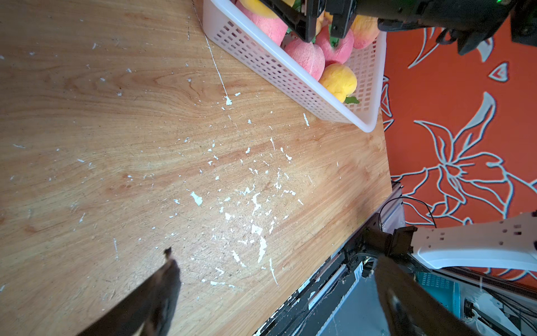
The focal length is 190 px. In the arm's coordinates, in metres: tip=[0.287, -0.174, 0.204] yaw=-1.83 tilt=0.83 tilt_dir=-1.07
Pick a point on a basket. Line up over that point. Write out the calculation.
Basket: at (258, 56)
Spot straight below the gripper: (181, 213)
Offset right in the image ≈ 0.075 m
Offset up in the image ≈ 0.191 m
Image right, in the arm's axes = (cos(yaw), sin(yaw)) = (cos(-1.83), sin(-1.83)) = (-0.256, -0.967)
Image up, in the arm's axes = (-sin(yaw), cos(yaw)) = (0.967, -0.256)
Move = offset right × image right + offset up × image up = 0.075 × (-0.256, -0.967) + 0.191 × (0.967, -0.256) = (0.165, -0.121) m
New position = tip + move = (0.287, -0.174) + (0.165, -0.121) = (0.452, -0.295) m
Distance to move = √(0.165² + (-0.121)²) = 0.205 m
Lined up already (within 0.02 m)? 0.205 ≥ 0.02, so no
